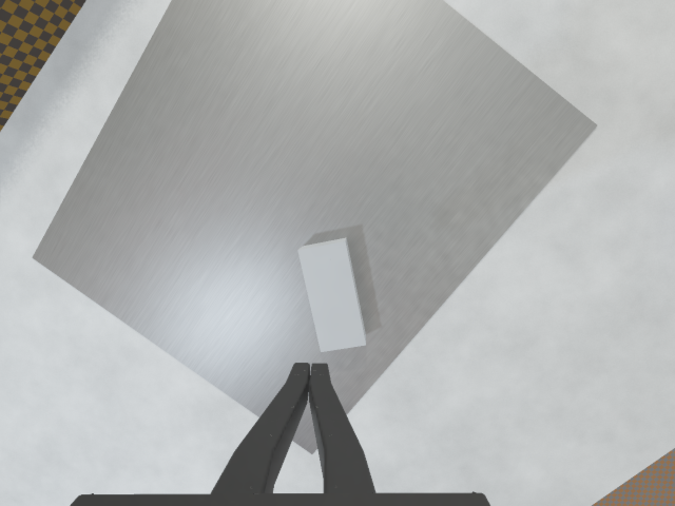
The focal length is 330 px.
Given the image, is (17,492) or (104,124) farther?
(17,492)

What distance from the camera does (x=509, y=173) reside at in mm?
271

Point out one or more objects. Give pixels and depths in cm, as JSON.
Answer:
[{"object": "block", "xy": [332, 294], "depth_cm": 27.8}]

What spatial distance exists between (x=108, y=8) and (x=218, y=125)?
129 millimetres

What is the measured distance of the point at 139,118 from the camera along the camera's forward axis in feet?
0.94

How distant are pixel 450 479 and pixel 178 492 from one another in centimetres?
28.7

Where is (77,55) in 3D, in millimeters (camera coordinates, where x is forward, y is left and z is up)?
(280, 222, 169)

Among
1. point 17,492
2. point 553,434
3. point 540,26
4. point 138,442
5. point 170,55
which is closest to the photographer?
point 540,26

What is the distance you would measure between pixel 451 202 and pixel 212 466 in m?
0.36

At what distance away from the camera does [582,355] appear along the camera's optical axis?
296 millimetres

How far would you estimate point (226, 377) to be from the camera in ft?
1.06

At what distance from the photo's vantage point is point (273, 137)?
0.28 metres

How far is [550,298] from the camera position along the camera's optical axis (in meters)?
0.29

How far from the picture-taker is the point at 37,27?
1.446ft

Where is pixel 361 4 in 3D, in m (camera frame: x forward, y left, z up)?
(0.257, -0.019, 0.194)

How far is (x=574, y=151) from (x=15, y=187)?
1.615ft

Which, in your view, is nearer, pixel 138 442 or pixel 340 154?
pixel 340 154

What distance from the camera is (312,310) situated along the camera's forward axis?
0.925 ft
